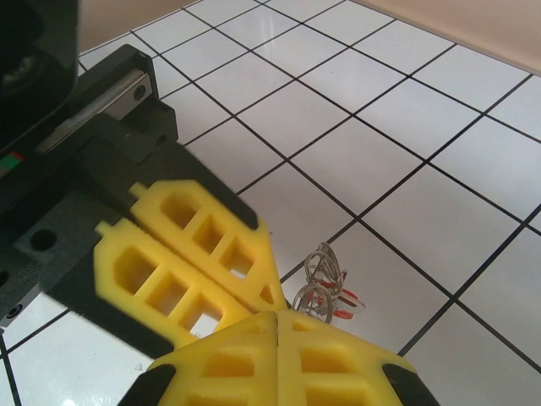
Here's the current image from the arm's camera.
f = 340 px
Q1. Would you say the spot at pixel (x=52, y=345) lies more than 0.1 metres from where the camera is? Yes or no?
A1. yes

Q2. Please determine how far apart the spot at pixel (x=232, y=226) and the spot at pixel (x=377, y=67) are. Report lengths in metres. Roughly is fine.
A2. 0.40 metres

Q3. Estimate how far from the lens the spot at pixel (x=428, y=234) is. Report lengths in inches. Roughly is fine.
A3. 11 inches

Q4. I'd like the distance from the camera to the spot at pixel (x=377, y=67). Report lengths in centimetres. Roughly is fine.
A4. 43 centimetres

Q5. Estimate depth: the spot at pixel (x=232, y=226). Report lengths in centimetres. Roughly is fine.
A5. 11 centimetres

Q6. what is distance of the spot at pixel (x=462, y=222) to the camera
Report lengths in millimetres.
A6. 292 millimetres

